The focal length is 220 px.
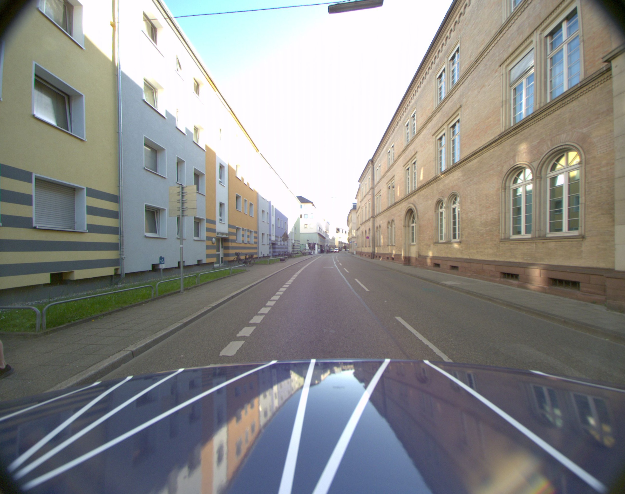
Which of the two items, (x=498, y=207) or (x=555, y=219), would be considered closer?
(x=555, y=219)

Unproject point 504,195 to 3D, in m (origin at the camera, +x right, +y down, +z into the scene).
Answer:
(7.48, -2.13, 8.62)

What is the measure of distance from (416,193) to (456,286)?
9720 mm

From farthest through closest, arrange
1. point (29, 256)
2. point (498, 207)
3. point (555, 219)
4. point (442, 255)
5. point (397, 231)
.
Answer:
point (397, 231), point (442, 255), point (498, 207), point (555, 219), point (29, 256)

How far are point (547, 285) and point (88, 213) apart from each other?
14.4 m

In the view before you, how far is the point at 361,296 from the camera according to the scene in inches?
298

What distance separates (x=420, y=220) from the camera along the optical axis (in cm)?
1620

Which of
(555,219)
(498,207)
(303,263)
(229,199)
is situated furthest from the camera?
(303,263)

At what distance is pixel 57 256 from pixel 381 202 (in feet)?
92.6

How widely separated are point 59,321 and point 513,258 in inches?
518

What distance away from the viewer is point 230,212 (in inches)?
672

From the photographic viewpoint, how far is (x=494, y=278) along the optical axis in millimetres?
8969

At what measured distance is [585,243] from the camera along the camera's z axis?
5941 mm

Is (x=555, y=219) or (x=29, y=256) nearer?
(x=29, y=256)

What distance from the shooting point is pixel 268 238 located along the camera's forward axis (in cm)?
2826

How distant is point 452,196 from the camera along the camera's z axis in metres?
12.1

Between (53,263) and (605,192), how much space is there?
14.4m

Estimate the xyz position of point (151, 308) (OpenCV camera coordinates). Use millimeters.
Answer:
(-4317, 1579, 5836)

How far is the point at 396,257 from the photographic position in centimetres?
2156

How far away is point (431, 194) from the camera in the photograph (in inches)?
570

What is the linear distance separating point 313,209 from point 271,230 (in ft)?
126

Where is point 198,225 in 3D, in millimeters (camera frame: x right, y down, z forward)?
(-7021, -1428, 13376)

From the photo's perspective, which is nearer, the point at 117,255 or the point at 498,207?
the point at 117,255
